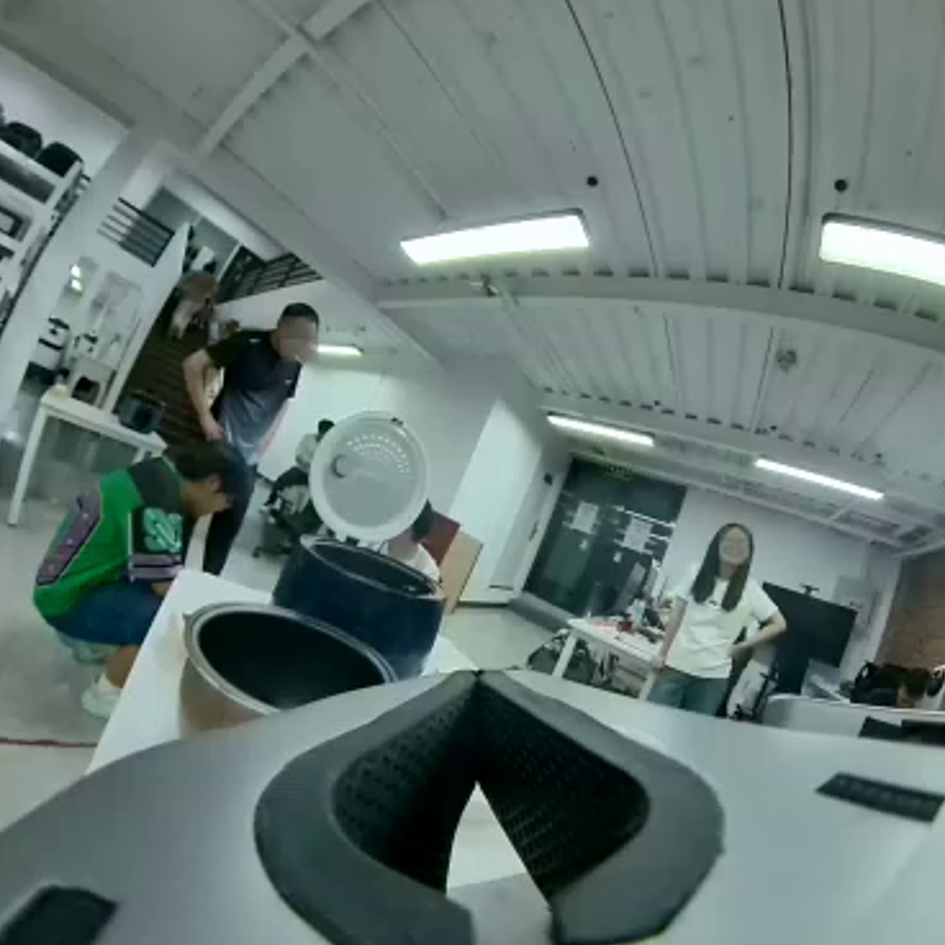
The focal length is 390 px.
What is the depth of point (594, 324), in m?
2.928
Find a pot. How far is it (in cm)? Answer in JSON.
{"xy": [353, 589], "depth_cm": 52.5}
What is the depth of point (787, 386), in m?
2.469
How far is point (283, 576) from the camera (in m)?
0.578
